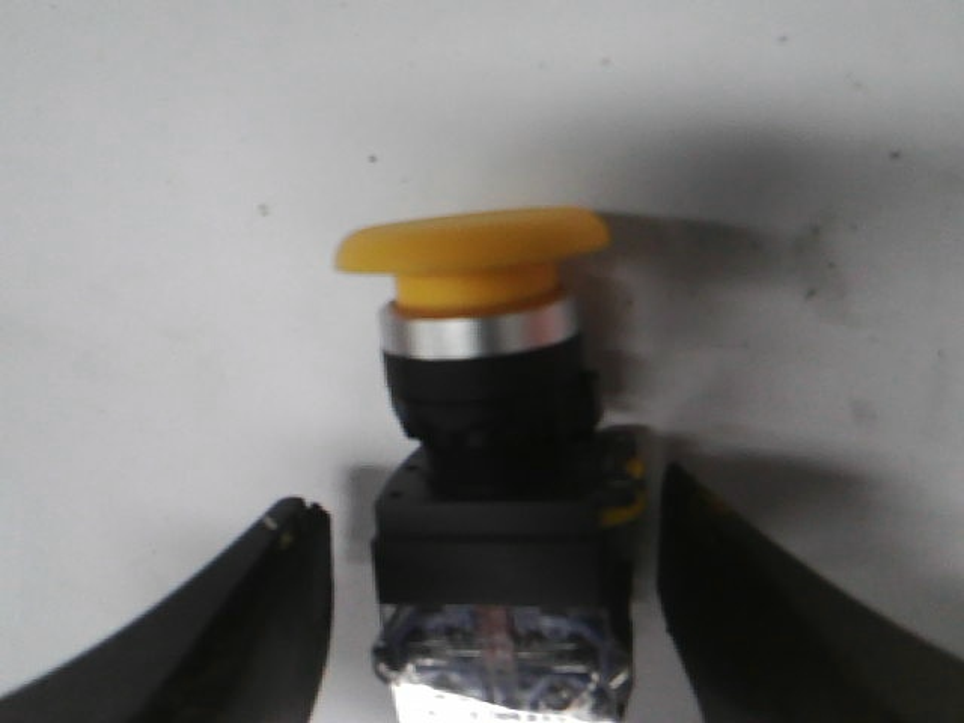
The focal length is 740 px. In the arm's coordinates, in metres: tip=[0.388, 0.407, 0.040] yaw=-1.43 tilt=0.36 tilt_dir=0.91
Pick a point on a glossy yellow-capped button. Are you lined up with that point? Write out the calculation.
Glossy yellow-capped button: pixel (490, 454)
Spot straight below the gripper: (496, 547)
Offset right in the image ≈ 0.004 m
Offset up in the image ≈ 0.019 m
Image right, in the arm's axes = (cos(yaw), sin(yaw)) = (cos(-1.43), sin(-1.43)) = (0.140, -0.990)
Image up, in the arm's axes = (-sin(yaw), cos(yaw)) = (0.990, 0.140)
Move = offset right * image right + offset up * image up = 0.004 * (0.140, -0.990) + 0.019 * (0.990, 0.140) = (0.019, -0.001) m
Goal = tip + move = (0.388, 0.407) + (0.019, -0.001) = (0.407, 0.406) m
Length of the move = sqrt(0.019^2 + (-0.001)^2) = 0.019 m
Lined up (within 0.02 m)? 0.019 < 0.02, so yes
